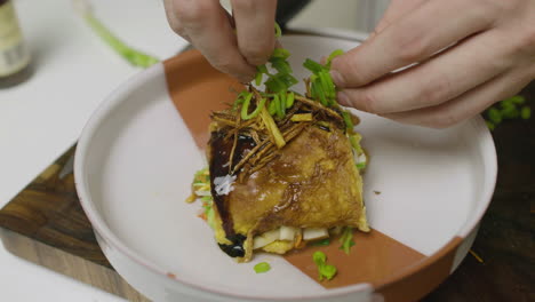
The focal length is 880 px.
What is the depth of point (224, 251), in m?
0.460
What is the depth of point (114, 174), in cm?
49.1
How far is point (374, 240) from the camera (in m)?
0.467
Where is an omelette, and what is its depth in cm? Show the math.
Pixel: (282, 166)
Edges: (246, 260), (321, 65)
Apparent size = √((321 - 246)² + (260 - 65)²) = 209 px
Physical size ≈ 11.0 cm
Distance from the camera = focal length · physical size / apparent size = 880 · 11.0 / 209 = 46.3 cm
